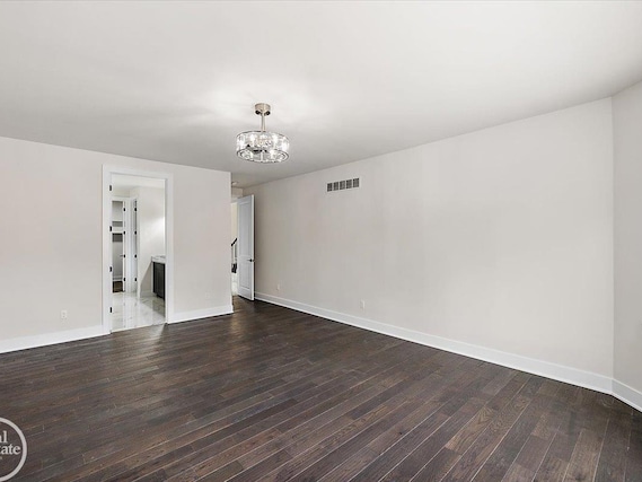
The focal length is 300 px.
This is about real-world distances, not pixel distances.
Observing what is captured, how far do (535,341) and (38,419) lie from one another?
14.7 ft

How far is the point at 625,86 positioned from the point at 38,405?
5560mm

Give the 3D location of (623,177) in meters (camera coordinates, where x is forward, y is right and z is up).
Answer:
(2.60, 2.60, 0.54)

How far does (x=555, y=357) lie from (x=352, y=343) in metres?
2.21

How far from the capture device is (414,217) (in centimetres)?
418

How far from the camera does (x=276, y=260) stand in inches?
258

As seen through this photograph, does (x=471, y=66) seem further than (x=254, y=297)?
No

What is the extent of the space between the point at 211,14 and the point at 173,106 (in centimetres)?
143

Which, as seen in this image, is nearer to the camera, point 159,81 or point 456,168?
point 159,81

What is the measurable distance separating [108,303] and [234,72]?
3993 mm

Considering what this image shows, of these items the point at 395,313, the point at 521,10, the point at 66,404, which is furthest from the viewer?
the point at 395,313

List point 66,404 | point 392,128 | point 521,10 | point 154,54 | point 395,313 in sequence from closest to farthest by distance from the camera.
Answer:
point 521,10 < point 154,54 < point 66,404 < point 392,128 < point 395,313

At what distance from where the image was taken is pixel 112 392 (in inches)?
110

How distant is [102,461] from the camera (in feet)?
6.28

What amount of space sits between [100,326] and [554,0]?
5.87 m

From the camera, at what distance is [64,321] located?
4.20 m

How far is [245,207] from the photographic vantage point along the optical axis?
22.6 feet

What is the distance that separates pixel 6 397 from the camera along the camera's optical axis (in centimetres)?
268

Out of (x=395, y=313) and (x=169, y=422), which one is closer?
(x=169, y=422)

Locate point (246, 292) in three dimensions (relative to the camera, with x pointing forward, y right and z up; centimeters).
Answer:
(719, -176, -123)

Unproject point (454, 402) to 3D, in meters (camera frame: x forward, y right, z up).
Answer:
(2.61, 1.15, -1.39)

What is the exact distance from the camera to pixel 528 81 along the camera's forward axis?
2.45 meters

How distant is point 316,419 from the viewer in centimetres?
237
